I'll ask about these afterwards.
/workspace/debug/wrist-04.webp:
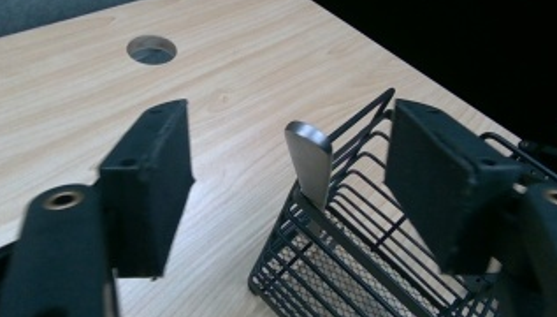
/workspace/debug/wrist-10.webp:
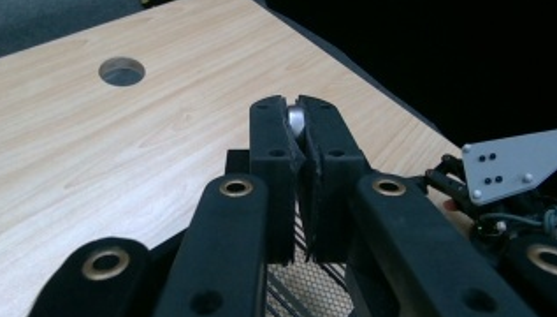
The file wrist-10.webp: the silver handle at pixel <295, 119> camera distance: 4.3 inches
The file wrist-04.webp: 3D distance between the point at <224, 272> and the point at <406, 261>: 5.6 inches
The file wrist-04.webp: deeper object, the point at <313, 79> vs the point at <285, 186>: the point at <313, 79>
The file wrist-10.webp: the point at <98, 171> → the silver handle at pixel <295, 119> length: 11.3 inches
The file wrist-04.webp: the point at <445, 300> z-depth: 11.1 inches
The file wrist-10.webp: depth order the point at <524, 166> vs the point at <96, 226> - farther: the point at <96, 226>
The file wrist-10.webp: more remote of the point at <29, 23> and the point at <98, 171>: the point at <29, 23>
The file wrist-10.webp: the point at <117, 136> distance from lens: 14.5 inches
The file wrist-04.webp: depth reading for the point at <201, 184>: 11.8 inches
